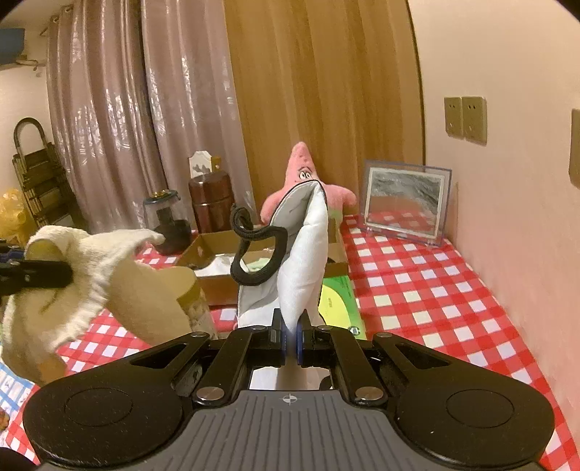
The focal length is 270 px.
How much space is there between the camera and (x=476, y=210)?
43.4 cm

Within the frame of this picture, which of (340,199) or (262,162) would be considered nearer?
(340,199)

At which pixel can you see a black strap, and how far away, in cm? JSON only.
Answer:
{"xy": [281, 246], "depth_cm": 16.1}

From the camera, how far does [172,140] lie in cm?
147.1

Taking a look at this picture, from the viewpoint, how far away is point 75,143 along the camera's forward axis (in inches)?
57.40

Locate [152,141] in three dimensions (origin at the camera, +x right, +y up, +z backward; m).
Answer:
(-0.872, 0.694, -1.461)

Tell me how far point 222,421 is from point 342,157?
71.5 centimetres

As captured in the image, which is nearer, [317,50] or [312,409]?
[312,409]

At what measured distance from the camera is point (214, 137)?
57.64 inches

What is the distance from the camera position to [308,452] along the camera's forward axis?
0.129 ft

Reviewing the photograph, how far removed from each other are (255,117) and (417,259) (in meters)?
0.528

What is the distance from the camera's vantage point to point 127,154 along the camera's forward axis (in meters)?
1.500

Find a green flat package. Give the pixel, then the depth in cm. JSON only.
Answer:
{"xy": [336, 300], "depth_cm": 32.6}

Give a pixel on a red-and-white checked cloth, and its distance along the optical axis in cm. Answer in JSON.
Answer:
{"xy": [416, 290], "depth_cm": 43.8}

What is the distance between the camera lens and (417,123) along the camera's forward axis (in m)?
0.616

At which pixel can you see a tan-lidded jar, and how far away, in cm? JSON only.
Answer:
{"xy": [181, 290], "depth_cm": 31.2}

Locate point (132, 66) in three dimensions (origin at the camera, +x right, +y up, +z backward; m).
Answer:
(-0.975, 1.135, -1.166)

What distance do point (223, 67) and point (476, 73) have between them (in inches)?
54.15

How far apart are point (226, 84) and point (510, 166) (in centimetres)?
146.1

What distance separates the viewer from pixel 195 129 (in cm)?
140.4

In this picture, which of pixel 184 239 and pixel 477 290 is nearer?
pixel 477 290
